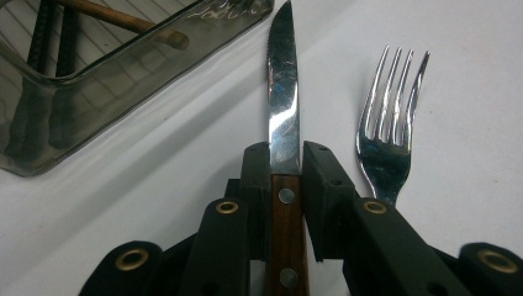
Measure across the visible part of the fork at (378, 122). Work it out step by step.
Physical size ≈ 2.4 cm
Endpoints: (360, 120), (411, 128)
Size in pixels = sqrt((411 - 360)^2 + (128 - 120)^2) = 52 px
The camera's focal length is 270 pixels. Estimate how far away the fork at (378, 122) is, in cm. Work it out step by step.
Depth = focal length * physical size / size in pixels = 270 * 2.4 / 52 = 12.5 cm
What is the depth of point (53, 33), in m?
0.141
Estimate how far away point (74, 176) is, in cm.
11.3
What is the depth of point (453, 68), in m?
0.141
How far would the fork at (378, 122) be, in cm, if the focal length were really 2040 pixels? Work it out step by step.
Depth = focal length * physical size / size in pixels = 2040 * 2.4 / 52 = 94.2 cm
